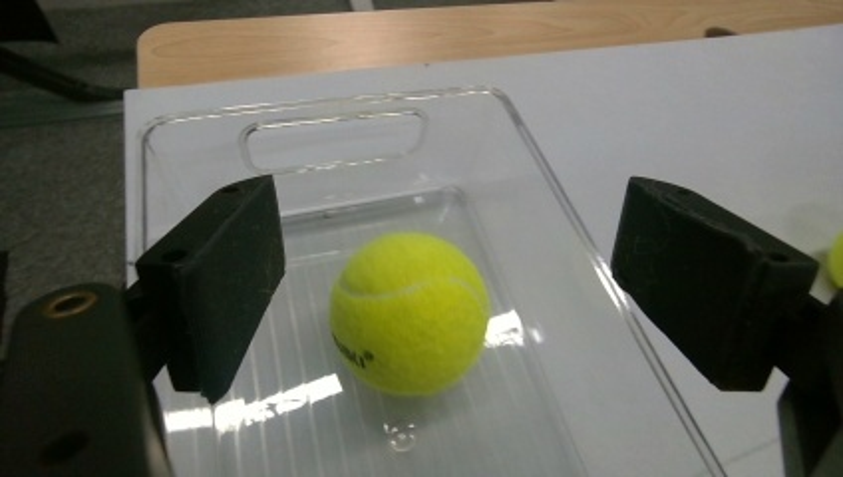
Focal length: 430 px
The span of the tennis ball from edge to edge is 2.4 inches.
